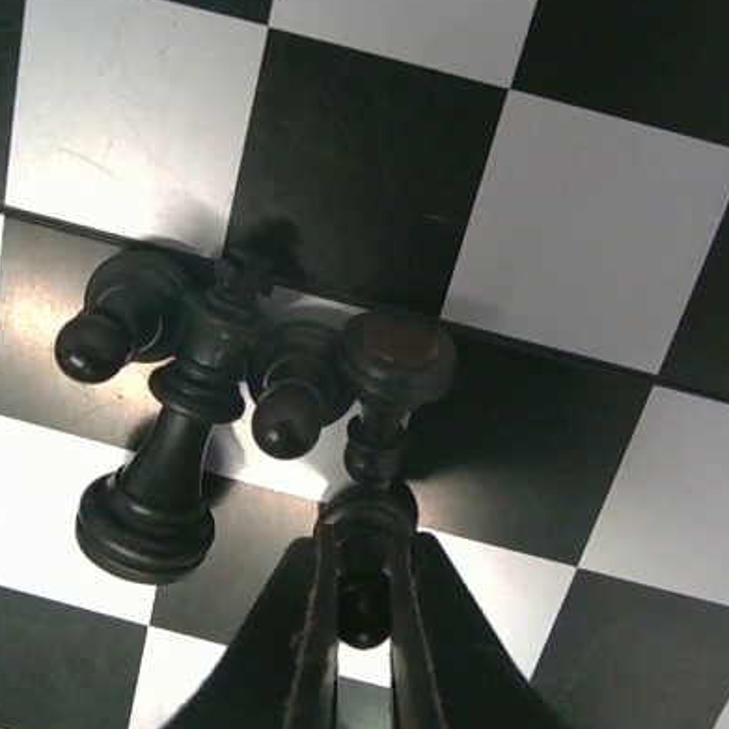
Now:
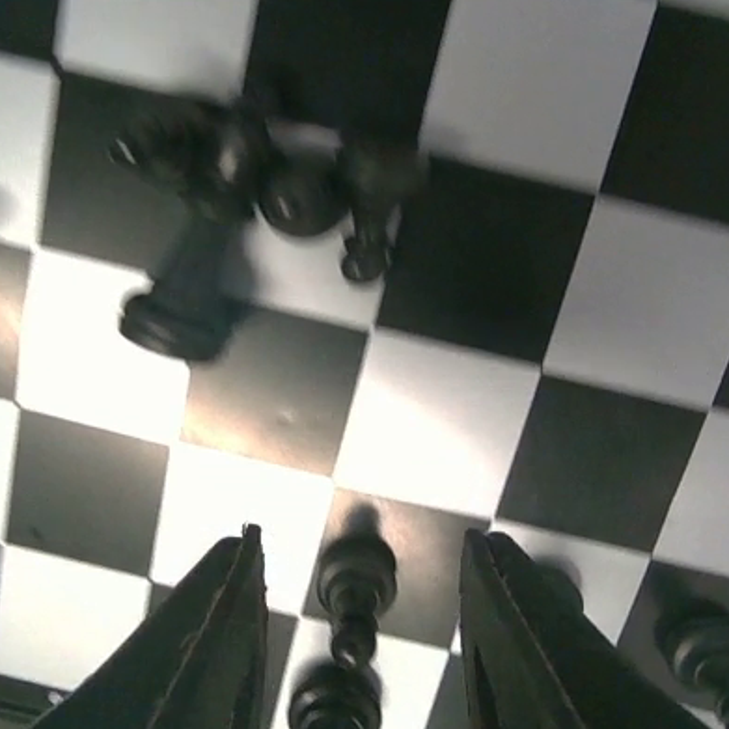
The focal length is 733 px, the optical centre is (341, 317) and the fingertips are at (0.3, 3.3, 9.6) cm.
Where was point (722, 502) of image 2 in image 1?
out of view
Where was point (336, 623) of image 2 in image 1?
out of view
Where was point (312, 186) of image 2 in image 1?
[308, 395]
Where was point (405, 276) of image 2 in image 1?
[421, 462]
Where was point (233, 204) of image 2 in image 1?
[214, 401]
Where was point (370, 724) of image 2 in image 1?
out of view
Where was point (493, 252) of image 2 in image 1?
[526, 440]
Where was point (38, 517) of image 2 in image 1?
out of view
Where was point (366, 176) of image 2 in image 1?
[377, 378]
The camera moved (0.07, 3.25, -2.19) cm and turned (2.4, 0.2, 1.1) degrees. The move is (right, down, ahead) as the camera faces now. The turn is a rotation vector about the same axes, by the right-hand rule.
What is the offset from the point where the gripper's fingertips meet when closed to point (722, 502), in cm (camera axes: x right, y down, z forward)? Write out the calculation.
In image 1: out of view, so can't triangulate
Depth by eye ≈ 13.6 cm
Right of the camera = (x - centre x) · depth / focal length = (722 - 341) · 13.6 / 733 = 7.1 cm
Down from the camera = (y - centre y) · depth / focal length = (502 - 317) · 13.6 / 733 = 3.4 cm
From the fingertips = (right, down, depth) - fingertips = (7.1, 3.4, 13.6) - (0.3, 3.3, 9.6) = (6.8, 0.1, 4.0) cm
Between the fingers? no
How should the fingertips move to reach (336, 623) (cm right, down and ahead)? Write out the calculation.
In image 1: out of view, so can't triangulate
Depth by eye ≈ 13.4 cm
Right of the camera = (x - centre x) · depth / focal length = (336 - 341) · 13.4 / 733 = -0.1 cm
Down from the camera = (y - centre y) · depth / focal length = (623 - 317) · 13.4 / 733 = 5.6 cm
From the fingertips = (right, down, depth) - fingertips = (-0.1, 5.6, 13.4) - (0.3, 3.3, 9.6) = (-0.4, 2.3, 3.8) cm
Between the fingers? no
